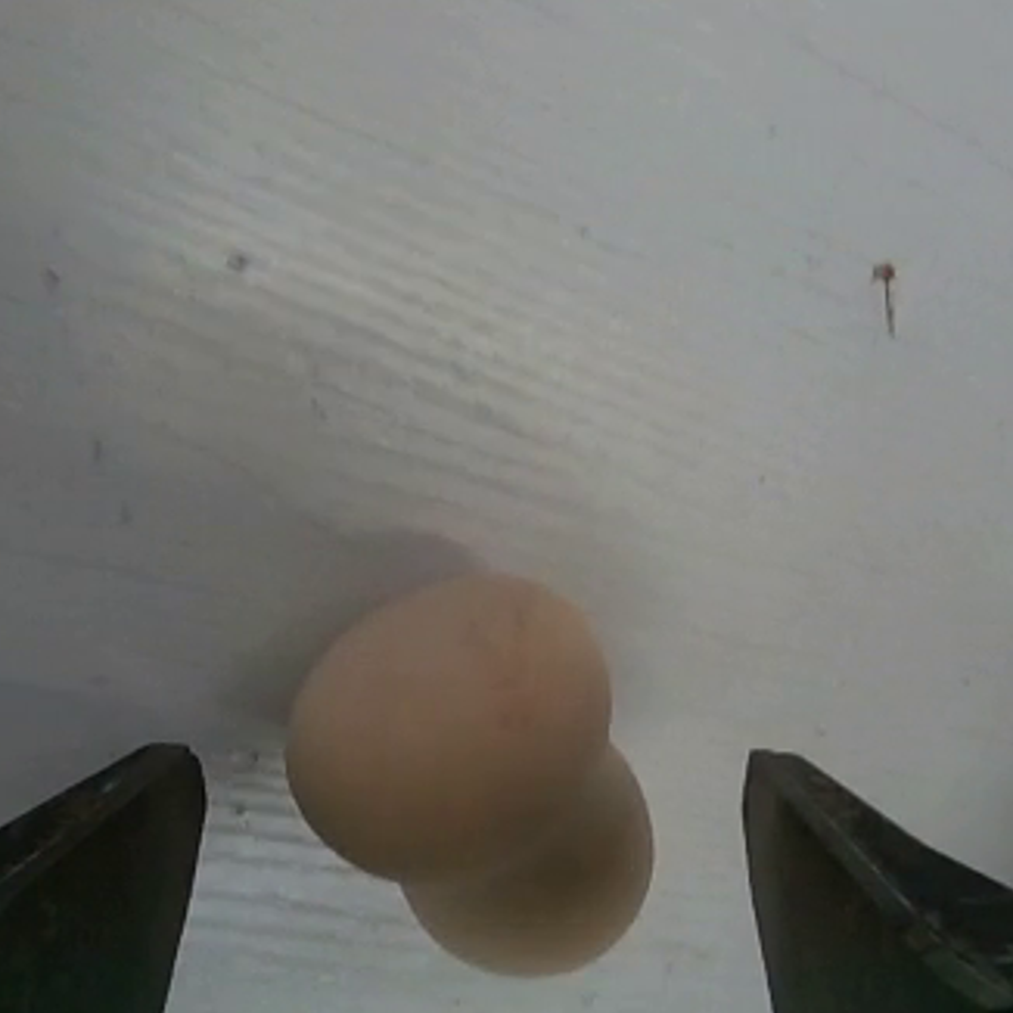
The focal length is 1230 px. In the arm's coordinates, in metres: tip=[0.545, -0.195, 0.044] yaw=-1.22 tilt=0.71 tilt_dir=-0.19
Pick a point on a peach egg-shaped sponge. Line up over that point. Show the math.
Peach egg-shaped sponge: pixel (473, 772)
Where the gripper would land: (467, 773)
Offset right in the image ≈ -0.006 m
Offset up in the image ≈ 0.007 m
Image right, in the arm's axes = (cos(yaw), sin(yaw)) = (cos(-1.22), sin(-1.22)) = (0.344, -0.939)
Image up, in the arm's axes = (-sin(yaw), cos(yaw)) = (0.939, 0.344)
Move = offset right × image right + offset up × image up = -0.006 × (0.344, -0.939) + 0.007 × (0.939, 0.344) = (0.005, 0.008) m
Goal = tip + move = (0.545, -0.195) + (0.005, 0.008) = (0.550, -0.187) m
Length of the move = √(0.005² + 0.008²) = 0.009 m
Lined up before moving (within 0.02 m)? 0.009 < 0.02, so yes
